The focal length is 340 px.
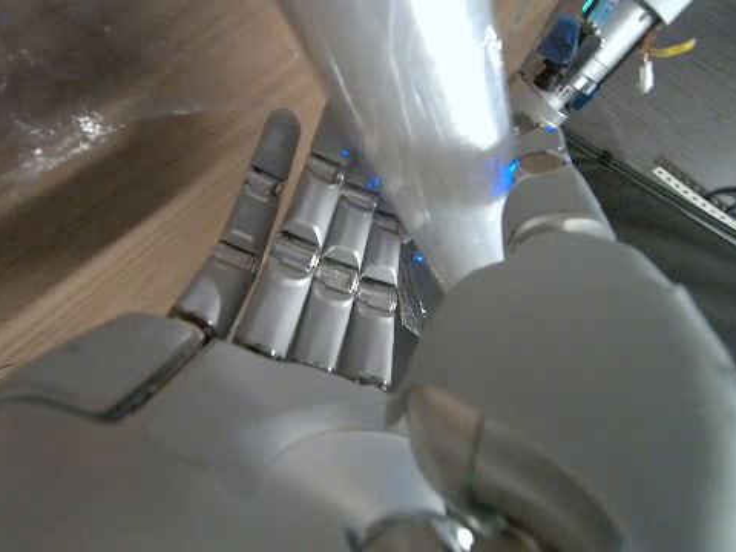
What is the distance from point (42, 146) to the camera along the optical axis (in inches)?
4.73

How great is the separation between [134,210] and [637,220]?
1017 millimetres

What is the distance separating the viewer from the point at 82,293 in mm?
173

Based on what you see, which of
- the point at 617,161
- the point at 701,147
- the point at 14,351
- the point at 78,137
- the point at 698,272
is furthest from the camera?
the point at 701,147

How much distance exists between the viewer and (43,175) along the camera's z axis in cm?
12.6

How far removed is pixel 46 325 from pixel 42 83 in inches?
4.63

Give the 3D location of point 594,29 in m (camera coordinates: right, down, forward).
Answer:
(0.154, -0.156, 0.252)

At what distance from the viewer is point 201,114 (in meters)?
0.17

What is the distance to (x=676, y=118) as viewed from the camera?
176.9 cm

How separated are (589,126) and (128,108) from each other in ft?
7.35

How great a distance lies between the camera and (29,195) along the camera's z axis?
0.12 meters

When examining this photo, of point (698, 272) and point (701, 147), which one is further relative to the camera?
point (701, 147)

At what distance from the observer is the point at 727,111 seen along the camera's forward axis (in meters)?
1.70

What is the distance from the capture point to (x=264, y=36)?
0.571ft

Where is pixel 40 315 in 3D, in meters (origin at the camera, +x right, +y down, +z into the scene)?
(-0.166, 0.018, 0.160)

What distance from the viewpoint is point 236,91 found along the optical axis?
0.18m

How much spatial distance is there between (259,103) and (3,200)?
127mm

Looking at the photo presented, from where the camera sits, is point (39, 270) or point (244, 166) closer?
point (39, 270)

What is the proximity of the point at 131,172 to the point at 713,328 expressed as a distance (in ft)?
3.33

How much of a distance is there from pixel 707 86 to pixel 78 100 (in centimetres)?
236.8

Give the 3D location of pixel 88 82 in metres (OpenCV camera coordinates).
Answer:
(-0.104, -0.066, 0.121)

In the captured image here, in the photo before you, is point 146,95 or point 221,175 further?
point 221,175

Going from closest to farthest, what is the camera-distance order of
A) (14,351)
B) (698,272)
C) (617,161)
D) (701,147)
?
1. (14,351)
2. (698,272)
3. (617,161)
4. (701,147)
